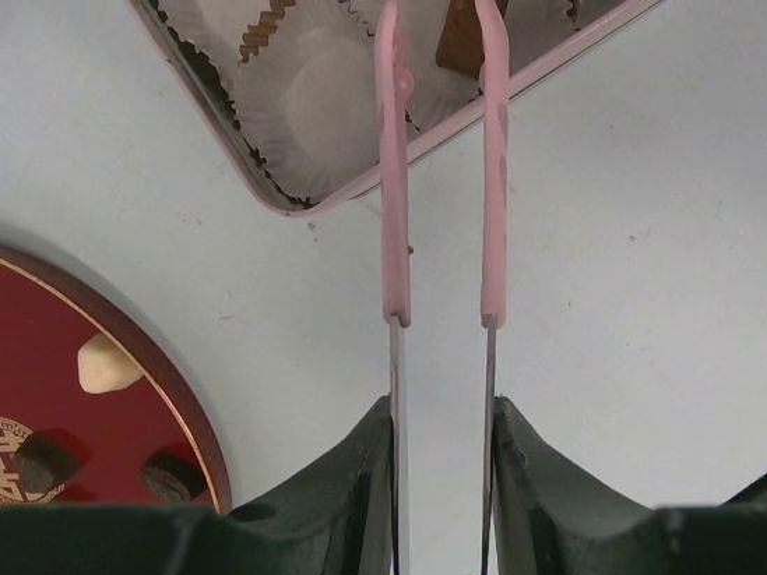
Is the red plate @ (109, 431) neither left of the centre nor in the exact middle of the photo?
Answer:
No.
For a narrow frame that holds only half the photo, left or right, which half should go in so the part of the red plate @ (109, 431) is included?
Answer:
Left.
